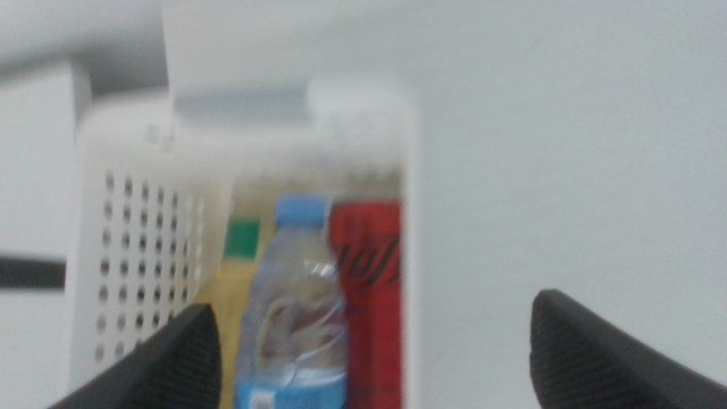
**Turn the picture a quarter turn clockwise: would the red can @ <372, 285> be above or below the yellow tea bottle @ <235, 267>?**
below

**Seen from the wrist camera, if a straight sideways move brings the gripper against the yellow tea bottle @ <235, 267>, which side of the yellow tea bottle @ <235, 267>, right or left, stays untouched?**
left

